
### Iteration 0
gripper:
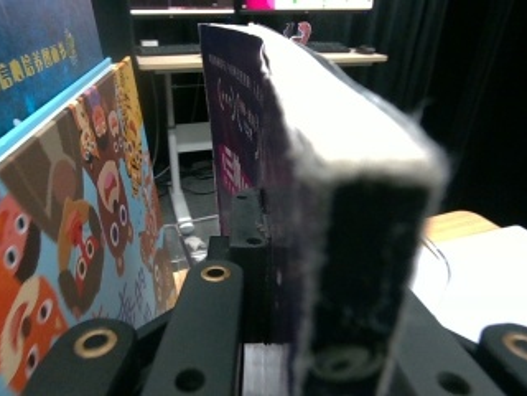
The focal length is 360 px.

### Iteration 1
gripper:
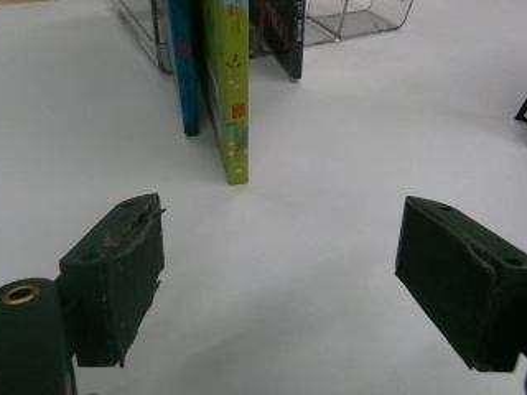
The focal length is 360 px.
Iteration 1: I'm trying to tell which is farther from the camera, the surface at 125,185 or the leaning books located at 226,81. The surface at 125,185
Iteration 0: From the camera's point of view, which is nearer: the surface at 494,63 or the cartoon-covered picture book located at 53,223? The cartoon-covered picture book located at 53,223
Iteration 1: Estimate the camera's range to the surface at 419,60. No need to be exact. 30 cm
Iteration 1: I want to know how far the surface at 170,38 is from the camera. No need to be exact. 17 cm
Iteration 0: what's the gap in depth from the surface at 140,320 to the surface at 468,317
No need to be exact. 20 cm
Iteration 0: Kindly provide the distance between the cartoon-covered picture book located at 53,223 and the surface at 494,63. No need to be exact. 155 cm
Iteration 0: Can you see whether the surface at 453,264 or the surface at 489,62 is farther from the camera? The surface at 489,62
